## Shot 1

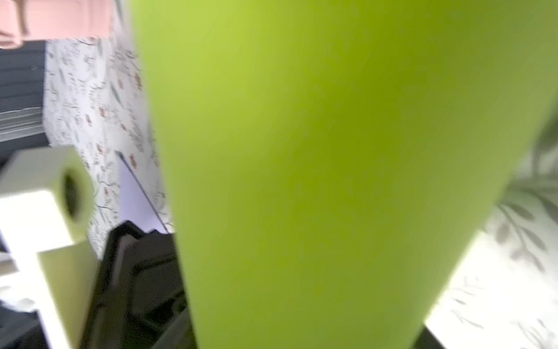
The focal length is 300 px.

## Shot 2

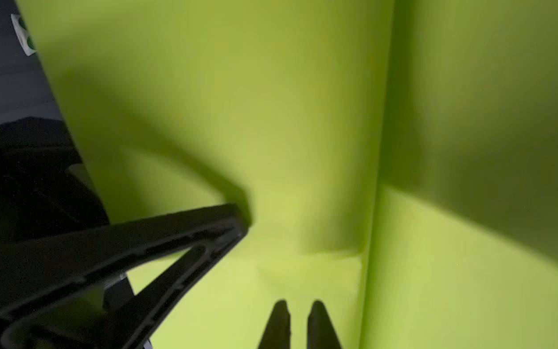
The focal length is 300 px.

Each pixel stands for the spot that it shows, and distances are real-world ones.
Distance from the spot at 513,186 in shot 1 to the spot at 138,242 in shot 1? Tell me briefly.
Roughly 6.6 inches.
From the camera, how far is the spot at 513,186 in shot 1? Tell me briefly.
Around 3.6 inches.
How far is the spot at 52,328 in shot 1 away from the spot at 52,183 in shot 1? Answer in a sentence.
I get 2.5 inches.
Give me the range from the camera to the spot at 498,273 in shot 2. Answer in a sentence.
It's about 3.7 inches away.
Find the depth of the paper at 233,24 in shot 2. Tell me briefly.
2.9 inches from the camera.
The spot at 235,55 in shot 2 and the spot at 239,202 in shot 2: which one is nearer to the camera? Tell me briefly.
The spot at 235,55 in shot 2, it seems.
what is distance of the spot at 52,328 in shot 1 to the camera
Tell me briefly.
Approximately 5.5 inches.
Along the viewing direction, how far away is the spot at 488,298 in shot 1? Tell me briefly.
About 4.3 inches from the camera.
